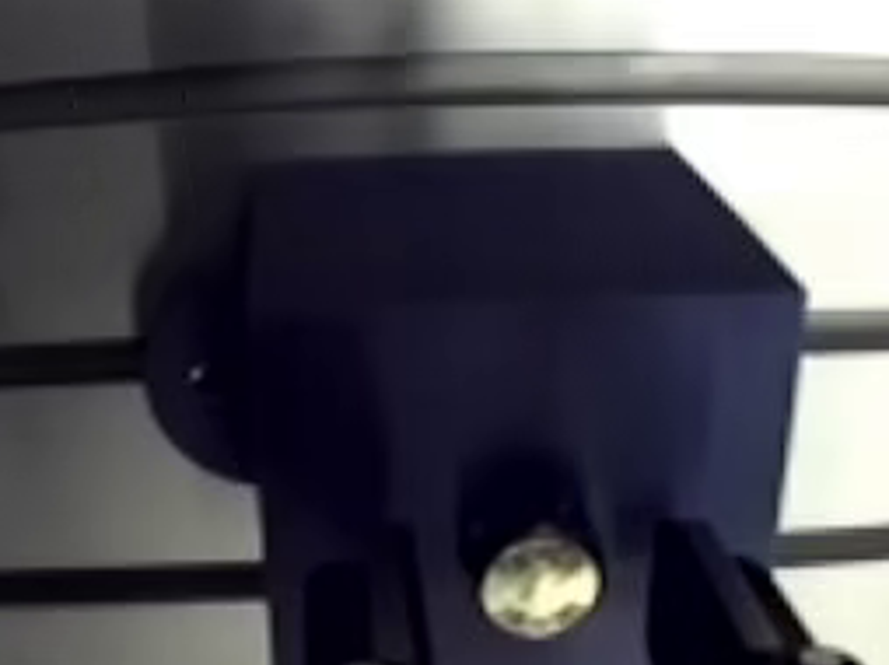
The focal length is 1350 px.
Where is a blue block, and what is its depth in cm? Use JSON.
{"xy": [505, 334], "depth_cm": 17.0}
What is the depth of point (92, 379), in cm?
25.3
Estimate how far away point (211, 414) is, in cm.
24.1
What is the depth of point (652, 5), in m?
0.22
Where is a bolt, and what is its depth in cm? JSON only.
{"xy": [540, 586], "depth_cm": 17.9}
